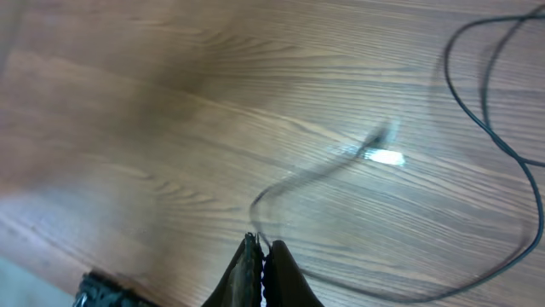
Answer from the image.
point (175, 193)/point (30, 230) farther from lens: point (30, 230)
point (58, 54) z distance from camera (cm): 59
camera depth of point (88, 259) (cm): 52
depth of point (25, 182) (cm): 58
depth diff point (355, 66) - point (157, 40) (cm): -10
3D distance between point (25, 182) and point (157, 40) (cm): 41
